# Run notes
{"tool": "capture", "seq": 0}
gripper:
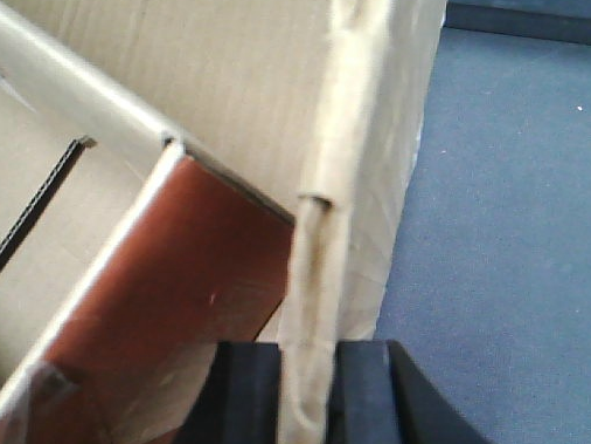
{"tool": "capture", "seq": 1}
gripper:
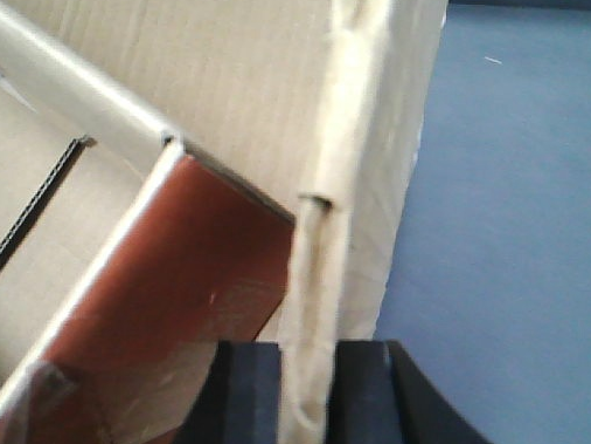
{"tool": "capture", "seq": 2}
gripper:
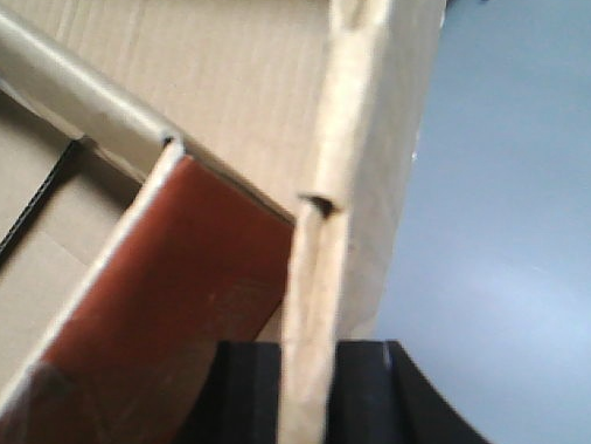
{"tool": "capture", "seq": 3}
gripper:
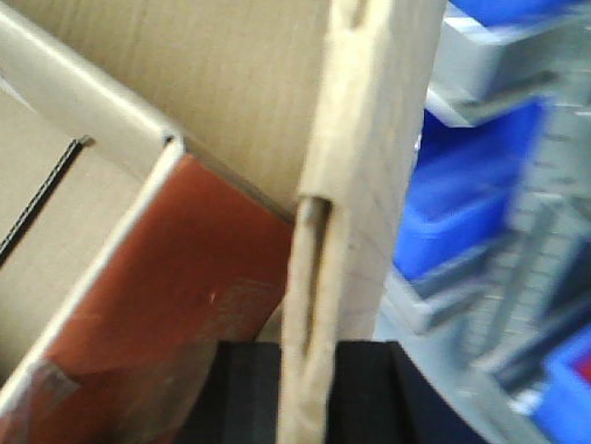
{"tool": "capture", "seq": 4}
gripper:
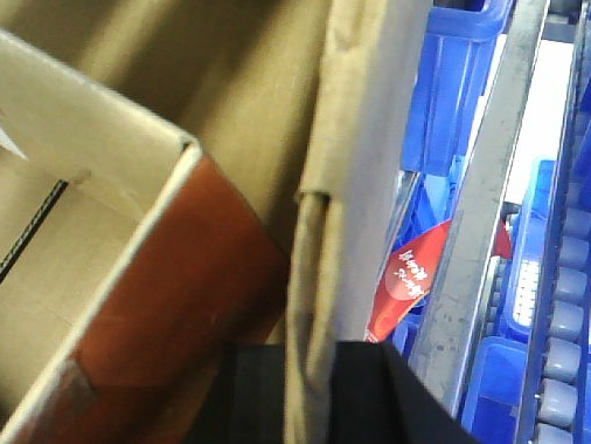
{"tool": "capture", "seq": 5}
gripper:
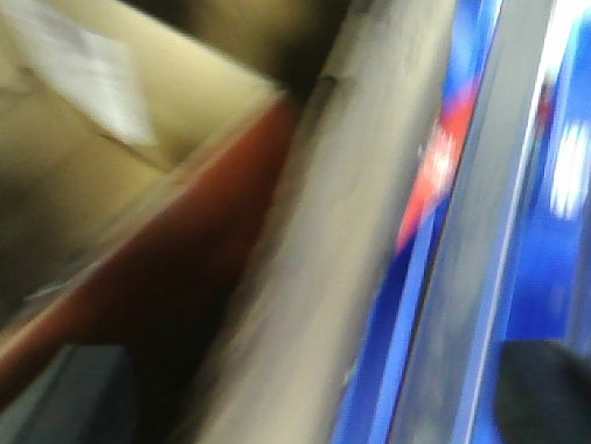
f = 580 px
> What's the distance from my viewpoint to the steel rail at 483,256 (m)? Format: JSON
{"estimate_m": 0.331}
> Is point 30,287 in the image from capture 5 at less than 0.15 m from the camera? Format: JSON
{"estimate": false}
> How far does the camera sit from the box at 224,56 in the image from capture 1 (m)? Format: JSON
{"estimate_m": 0.294}
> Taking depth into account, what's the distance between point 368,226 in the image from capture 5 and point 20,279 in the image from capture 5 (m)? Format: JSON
{"estimate_m": 0.254}
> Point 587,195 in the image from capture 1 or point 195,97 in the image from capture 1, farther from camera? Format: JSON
{"estimate": "point 587,195 in the image from capture 1"}
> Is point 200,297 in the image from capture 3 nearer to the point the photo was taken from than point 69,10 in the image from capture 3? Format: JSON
{"estimate": true}
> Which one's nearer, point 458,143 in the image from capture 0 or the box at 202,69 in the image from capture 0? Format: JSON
{"estimate": "box at 202,69 in the image from capture 0"}
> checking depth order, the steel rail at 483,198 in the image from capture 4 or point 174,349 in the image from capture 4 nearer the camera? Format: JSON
{"estimate": "point 174,349 in the image from capture 4"}
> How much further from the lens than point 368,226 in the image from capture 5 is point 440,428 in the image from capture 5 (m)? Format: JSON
{"estimate_m": 0.105}
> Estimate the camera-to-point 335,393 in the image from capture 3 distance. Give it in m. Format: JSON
{"estimate_m": 0.089}
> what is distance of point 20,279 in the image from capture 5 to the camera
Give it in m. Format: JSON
{"estimate_m": 0.344}
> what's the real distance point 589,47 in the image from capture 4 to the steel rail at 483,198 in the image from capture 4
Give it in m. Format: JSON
{"estimate_m": 0.291}
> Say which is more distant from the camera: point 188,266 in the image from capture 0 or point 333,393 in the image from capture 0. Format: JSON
{"estimate": "point 188,266 in the image from capture 0"}
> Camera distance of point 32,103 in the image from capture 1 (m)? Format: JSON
{"estimate_m": 0.324}
